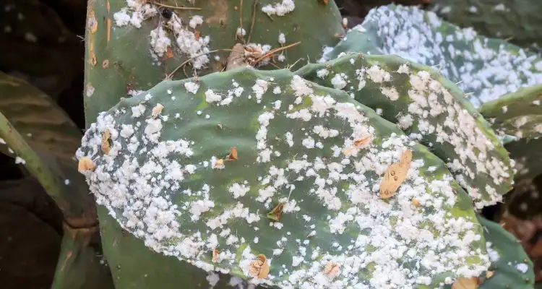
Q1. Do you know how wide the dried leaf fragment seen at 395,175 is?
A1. 1.3 centimetres

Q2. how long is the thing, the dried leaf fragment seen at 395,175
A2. 3.6 centimetres

